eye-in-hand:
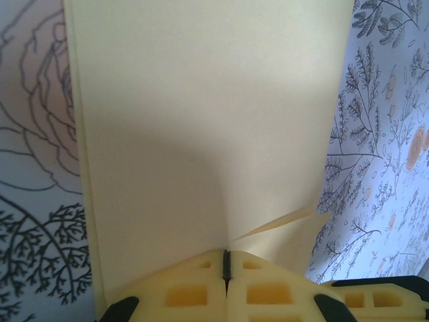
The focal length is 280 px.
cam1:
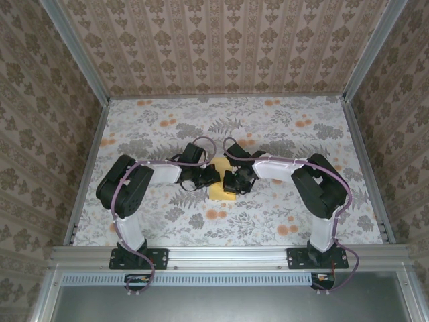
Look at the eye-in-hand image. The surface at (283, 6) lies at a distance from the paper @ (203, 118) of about 4.4 centimeters.
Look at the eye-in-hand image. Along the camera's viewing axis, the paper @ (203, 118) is 7.4 centimeters out.
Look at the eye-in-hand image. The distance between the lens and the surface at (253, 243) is 10.4 centimeters.
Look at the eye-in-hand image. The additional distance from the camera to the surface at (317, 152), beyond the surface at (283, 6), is 3.6 centimeters.
